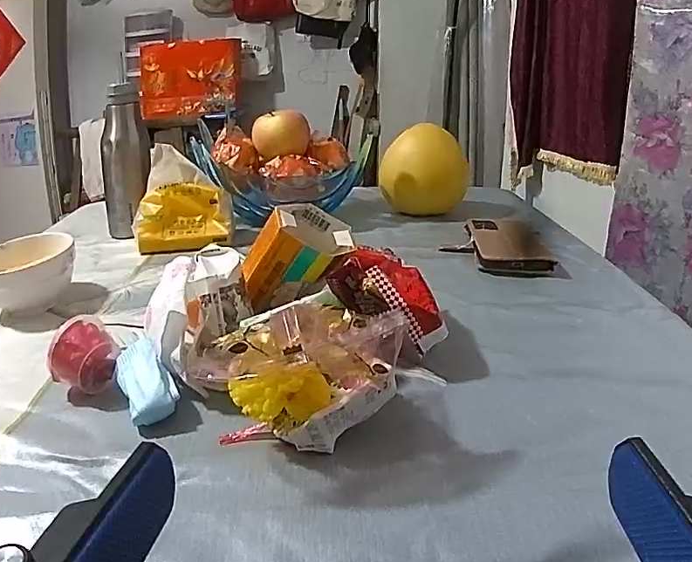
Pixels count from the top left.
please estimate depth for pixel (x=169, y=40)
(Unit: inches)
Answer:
92.2
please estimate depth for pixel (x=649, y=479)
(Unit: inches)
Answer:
3.4
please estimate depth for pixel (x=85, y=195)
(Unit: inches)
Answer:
95.2
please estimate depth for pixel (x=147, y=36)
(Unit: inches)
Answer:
90.6
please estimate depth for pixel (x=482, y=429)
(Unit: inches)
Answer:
12.5
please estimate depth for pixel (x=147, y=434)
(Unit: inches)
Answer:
12.6
